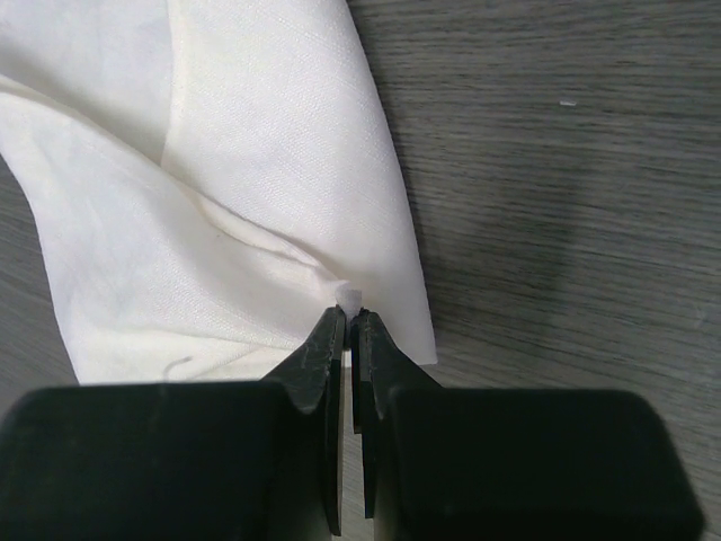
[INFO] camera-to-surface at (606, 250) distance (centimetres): 12.9
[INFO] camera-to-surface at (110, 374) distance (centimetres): 23.9
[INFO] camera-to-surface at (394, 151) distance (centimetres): 15.2
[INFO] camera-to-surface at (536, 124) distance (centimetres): 13.3
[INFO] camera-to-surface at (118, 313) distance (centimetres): 22.8
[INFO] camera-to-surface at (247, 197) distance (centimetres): 18.6
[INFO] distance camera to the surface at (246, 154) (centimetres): 18.2
